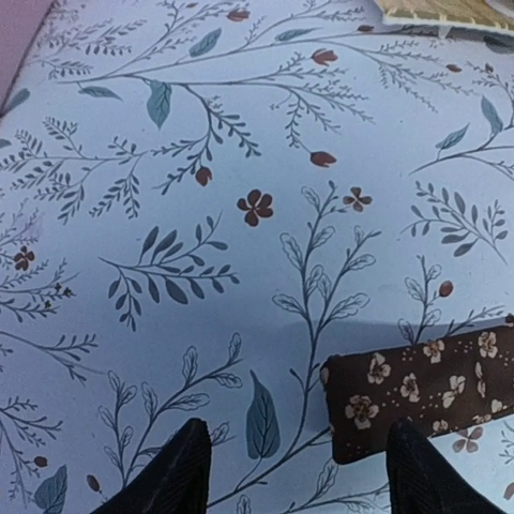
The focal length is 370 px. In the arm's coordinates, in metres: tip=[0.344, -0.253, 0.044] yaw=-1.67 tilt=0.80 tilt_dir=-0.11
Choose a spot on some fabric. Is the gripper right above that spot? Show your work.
Fabric: at (449, 384)
Going straight down, the gripper lands at: (297, 421)
Offset right in the image: about 0.056 m
Offset up in the image: about 0.012 m
Image right, in the arm's axes = (cos(yaw), sin(yaw)) = (cos(-1.67), sin(-1.67)) = (-0.099, -0.995)
Image up, in the arm's axes = (-sin(yaw), cos(yaw)) = (0.995, -0.099)
Move = offset right * image right + offset up * image up = 0.056 * (-0.099, -0.995) + 0.012 * (0.995, -0.099) = (0.006, -0.057) m
New position = tip + move = (0.344, -0.253) + (0.006, -0.057) = (0.350, -0.310) m
Length of the move = sqrt(0.006^2 + (-0.057)^2) = 0.057 m
Lined up (within 0.02 m)? 0.057 >= 0.02, so no
